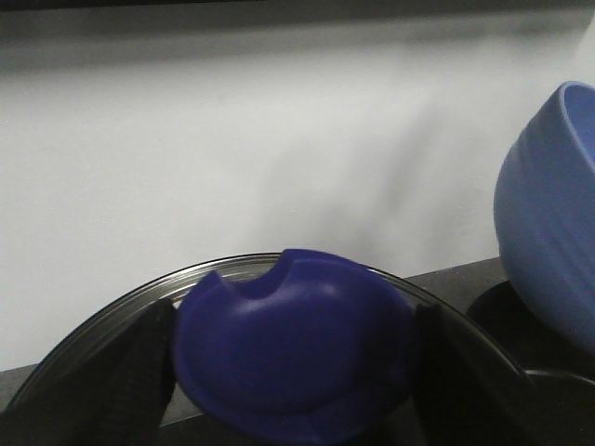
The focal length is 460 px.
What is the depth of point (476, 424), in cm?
8.8
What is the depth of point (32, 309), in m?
0.395
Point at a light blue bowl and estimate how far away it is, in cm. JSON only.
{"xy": [544, 199], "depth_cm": 18.0}
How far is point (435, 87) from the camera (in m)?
0.417
